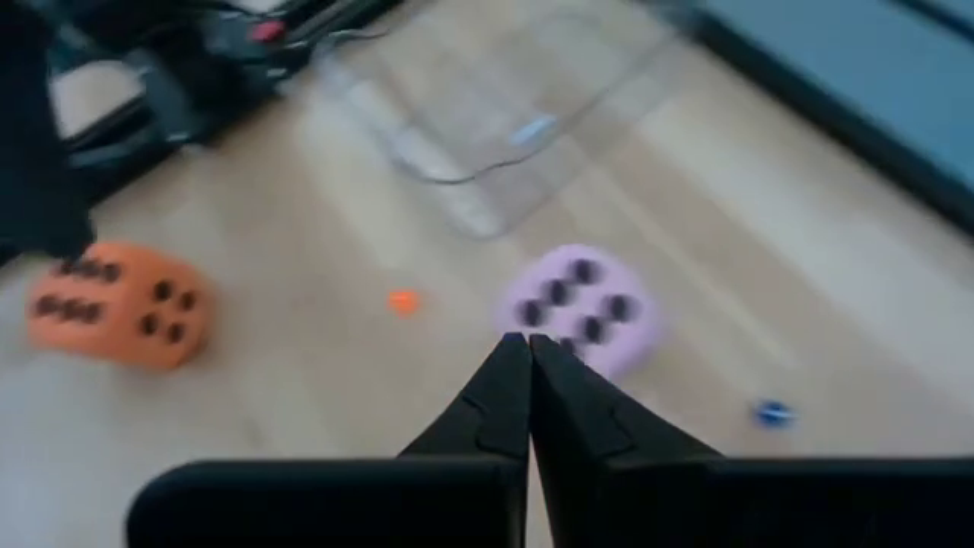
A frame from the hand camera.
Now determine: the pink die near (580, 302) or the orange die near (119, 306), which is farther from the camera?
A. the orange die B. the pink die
A
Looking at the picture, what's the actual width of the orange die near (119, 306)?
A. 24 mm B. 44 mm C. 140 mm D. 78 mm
D
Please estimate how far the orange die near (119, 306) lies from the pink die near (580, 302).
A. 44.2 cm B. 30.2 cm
B
